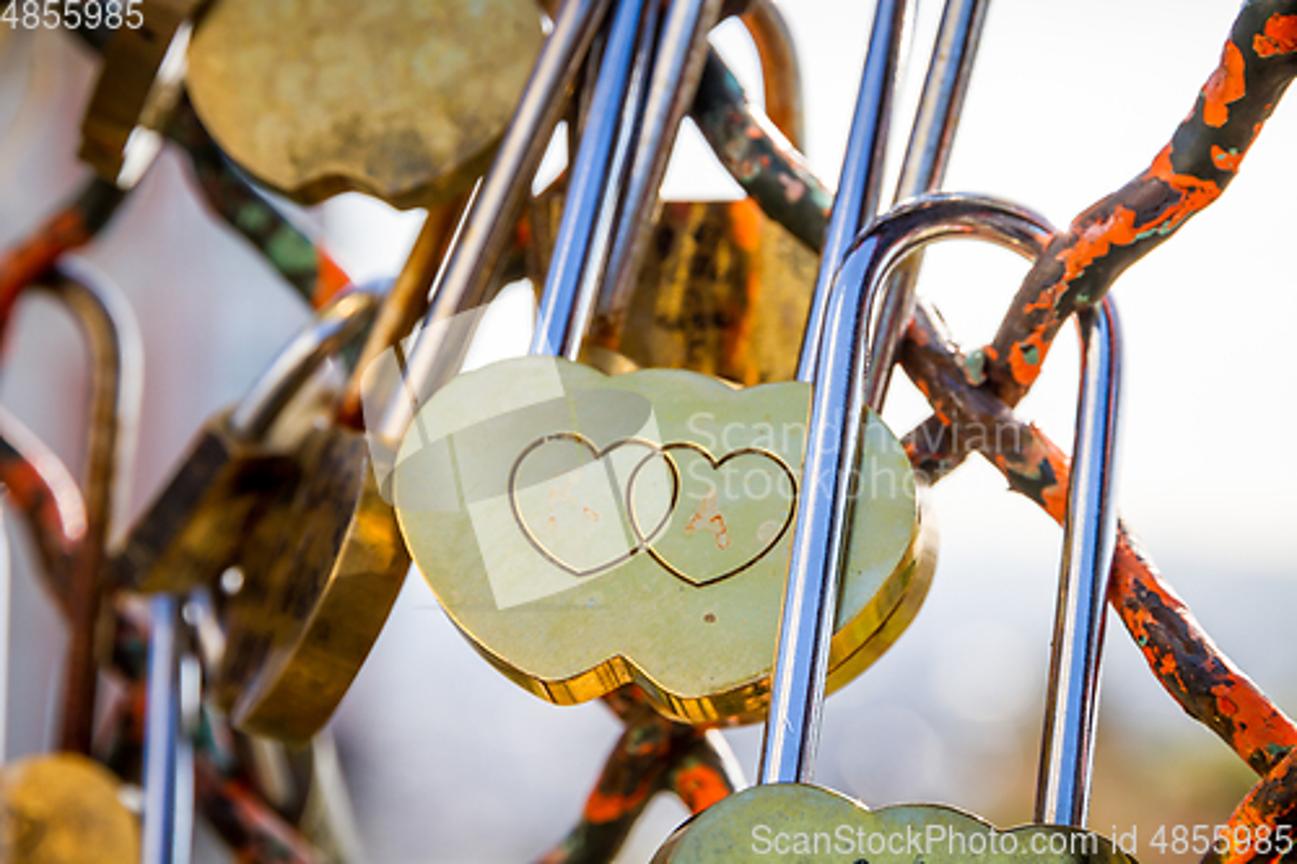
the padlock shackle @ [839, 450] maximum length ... 7.4 centimetres
